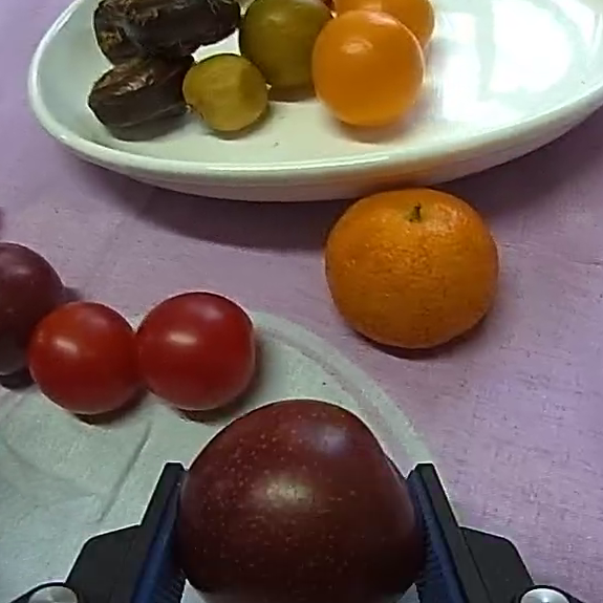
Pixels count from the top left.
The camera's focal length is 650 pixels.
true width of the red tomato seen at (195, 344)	2.9 cm
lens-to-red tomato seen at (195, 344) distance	15.1 cm
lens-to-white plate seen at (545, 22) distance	24.2 cm
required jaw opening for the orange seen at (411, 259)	4.3 cm
